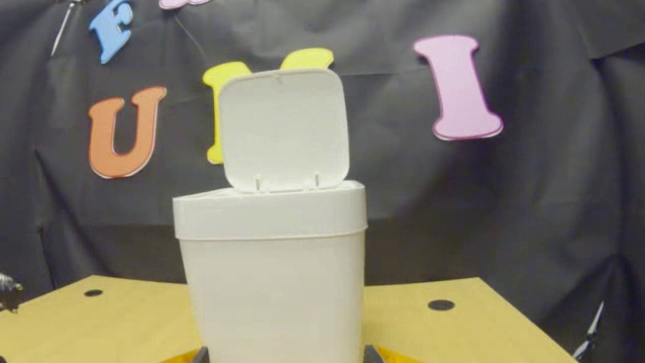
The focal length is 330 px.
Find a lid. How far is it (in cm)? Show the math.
Pixel: (283, 118)
Opposite edges: (220, 134), (346, 126)
Size in the image = sqrt((346 - 220)^2 + (134 - 126)^2) = 126 px
Physical size ≈ 18.4 cm
Depth = focal length * physical size / size in the image = 330 * 18.4 / 126 = 48.2 cm
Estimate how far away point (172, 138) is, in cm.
81.7
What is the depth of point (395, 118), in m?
0.663
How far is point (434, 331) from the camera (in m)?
0.473
